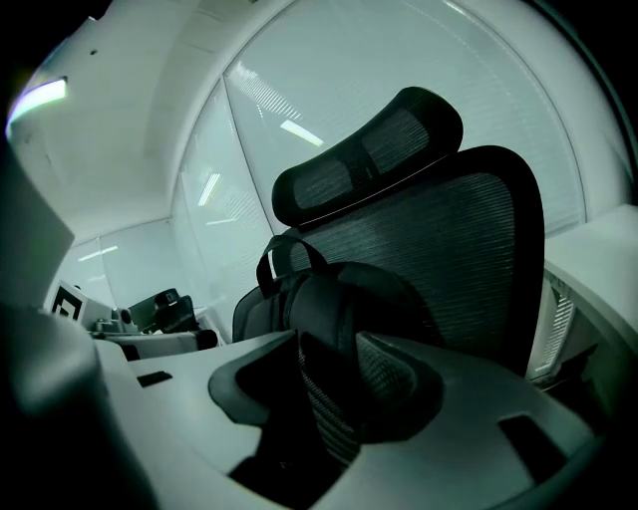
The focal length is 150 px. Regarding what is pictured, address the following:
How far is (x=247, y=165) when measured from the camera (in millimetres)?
638

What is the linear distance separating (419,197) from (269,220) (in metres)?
0.61

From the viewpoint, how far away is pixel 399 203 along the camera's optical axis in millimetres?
219

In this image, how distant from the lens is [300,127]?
0.46 metres

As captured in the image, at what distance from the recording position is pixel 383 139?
0.21m

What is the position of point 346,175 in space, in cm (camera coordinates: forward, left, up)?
(25.9, -4.7, 15.0)

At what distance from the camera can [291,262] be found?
38.3cm

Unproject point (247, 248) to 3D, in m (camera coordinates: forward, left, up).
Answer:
(0.807, 0.417, 0.042)

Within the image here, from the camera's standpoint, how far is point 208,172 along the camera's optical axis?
2.804 feet

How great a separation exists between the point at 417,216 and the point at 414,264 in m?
0.07

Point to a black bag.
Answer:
[345, 299]

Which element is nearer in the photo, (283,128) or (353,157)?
(353,157)

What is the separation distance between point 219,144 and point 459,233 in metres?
1.21

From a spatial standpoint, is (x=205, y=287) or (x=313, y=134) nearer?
(x=313, y=134)

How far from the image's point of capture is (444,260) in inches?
7.47

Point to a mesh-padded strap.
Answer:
(324,399)

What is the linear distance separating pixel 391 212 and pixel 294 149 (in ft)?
1.59

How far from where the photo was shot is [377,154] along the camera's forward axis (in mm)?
221

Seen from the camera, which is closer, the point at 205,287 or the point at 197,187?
the point at 197,187
